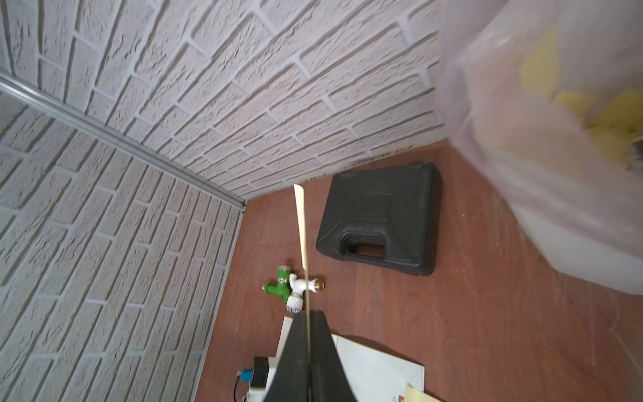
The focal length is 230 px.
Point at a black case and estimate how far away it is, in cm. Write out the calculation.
Position in the image: (378, 228)
Endpoints: (374, 264), (382, 169)
Apparent size = √((382 − 374)² + (264 − 169)²) = 95 px
Physical size ≈ 18.3 cm
Depth = focal length × physical size ÷ apparent size = 230 × 18.3 ÷ 95 = 44.3 cm
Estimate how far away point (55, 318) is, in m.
0.550
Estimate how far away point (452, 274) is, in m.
0.382
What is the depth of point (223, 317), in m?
0.773
